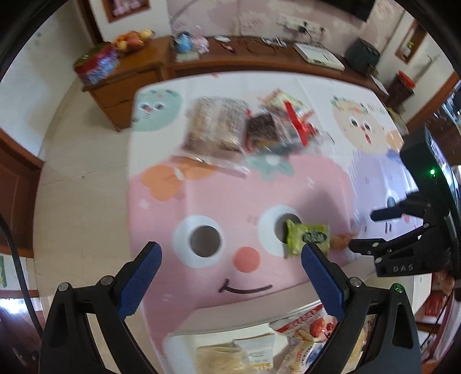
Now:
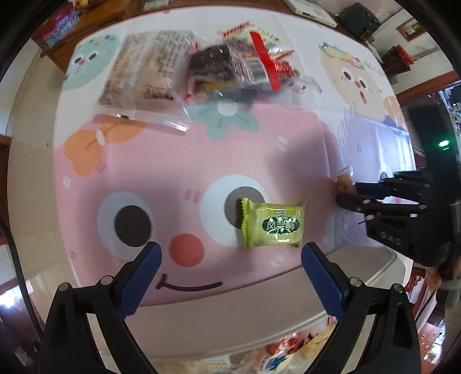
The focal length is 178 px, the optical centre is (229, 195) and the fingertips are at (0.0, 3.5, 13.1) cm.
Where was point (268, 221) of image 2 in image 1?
[305, 236]
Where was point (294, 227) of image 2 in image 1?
[323, 239]
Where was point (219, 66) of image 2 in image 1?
[268, 130]
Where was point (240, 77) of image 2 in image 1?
[282, 138]
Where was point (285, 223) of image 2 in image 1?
[317, 237]
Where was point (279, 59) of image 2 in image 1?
[304, 121]
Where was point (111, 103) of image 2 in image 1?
[194, 150]
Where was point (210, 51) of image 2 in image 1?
[260, 118]
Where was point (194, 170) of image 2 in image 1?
[253, 202]
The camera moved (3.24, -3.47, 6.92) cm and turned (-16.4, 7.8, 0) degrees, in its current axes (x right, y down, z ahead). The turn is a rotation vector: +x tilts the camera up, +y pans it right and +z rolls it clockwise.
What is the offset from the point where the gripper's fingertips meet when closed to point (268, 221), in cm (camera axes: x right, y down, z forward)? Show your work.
Match in image 1: (305, 236)
Lens distortion: too large to triangulate
Estimated depth ≈ 15.3 cm
Right of the camera ≈ 3.4 cm
Down from the camera ≈ 2.4 cm
From the fingertips = (right, down, depth) − fingertips = (3.4, 2.4, 15.3) − (0.0, 3.5, 13.1) = (3.4, -1.1, 2.2) cm
Between the fingers? no
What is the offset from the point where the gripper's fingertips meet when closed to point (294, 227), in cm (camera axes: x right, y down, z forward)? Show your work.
Match in image 1: (323, 239)
Lens distortion: too large to triangulate
Estimated depth ≈ 15.7 cm
Right of the camera ≈ 6.1 cm
Down from the camera ≈ 3.0 cm
From the fingertips = (right, down, depth) − fingertips = (6.1, 3.0, 15.7) − (0.0, 3.5, 13.1) = (6.1, -0.5, 2.6) cm
Between the fingers? no
